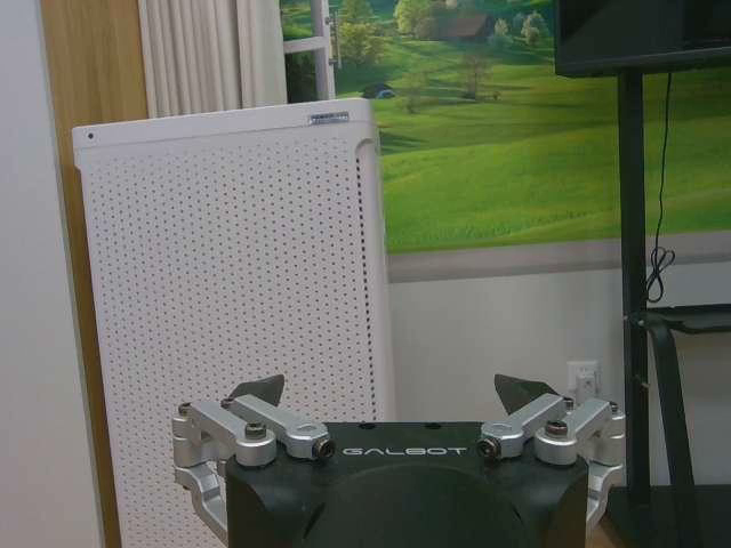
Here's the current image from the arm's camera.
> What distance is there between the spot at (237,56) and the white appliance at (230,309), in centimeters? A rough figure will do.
74
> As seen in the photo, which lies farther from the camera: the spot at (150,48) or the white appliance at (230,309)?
spot at (150,48)
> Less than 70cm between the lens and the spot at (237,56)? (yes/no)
no
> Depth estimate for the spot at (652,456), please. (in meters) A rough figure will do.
1.27
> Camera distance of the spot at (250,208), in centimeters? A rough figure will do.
81
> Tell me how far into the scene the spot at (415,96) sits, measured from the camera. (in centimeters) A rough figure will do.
127
